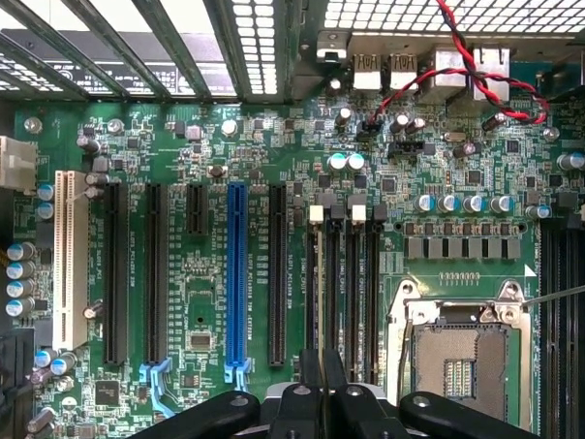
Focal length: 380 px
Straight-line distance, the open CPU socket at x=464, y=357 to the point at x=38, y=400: 8.8 inches.
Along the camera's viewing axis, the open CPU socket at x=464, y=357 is 7.9 inches out.
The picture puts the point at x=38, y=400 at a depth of 7.7 inches.
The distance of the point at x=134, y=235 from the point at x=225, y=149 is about 2.6 inches.
